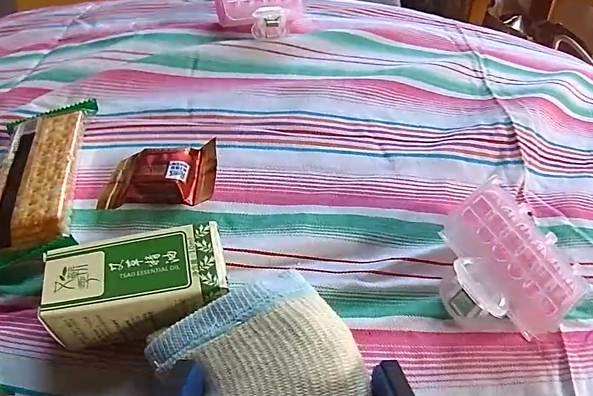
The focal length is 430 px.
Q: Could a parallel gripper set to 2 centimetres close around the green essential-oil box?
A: no
